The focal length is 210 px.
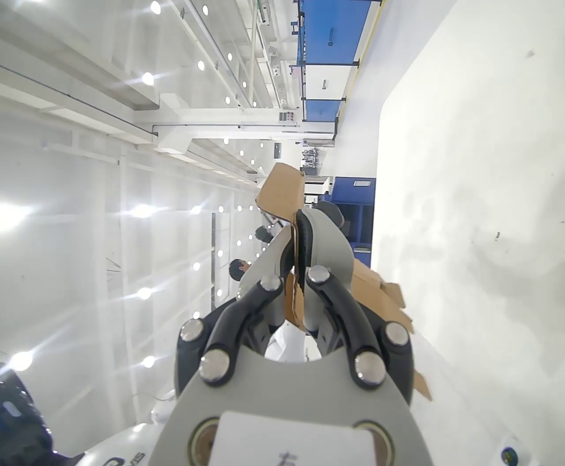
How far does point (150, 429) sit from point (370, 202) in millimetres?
1276

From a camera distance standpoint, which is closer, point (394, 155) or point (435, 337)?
point (435, 337)

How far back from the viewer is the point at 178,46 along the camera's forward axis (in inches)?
161.18

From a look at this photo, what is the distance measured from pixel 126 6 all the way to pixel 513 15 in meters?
5.341

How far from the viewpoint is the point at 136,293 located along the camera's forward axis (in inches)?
139.98

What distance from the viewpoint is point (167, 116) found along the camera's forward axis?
4050 mm

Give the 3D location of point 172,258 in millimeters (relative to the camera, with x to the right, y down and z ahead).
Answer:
(-2592, 816, 4414)

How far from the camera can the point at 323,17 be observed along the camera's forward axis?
3.096m

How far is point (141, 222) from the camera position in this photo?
12.363 feet

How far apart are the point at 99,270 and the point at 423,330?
4.226m

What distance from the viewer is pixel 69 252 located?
265.7 cm

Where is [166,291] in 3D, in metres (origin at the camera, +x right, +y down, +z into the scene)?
(-2.611, 1.460, 4.166)

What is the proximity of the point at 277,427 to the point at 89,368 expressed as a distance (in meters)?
4.524

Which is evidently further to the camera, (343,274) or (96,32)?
(96,32)

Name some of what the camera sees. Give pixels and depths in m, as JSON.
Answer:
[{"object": "white label", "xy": [291, 440], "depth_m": 0.043}, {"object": "brown carton", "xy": [282, 189], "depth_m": 0.140}]

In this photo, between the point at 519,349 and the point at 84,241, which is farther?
the point at 84,241

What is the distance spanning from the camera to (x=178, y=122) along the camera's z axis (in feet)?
13.512

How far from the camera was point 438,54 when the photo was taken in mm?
398
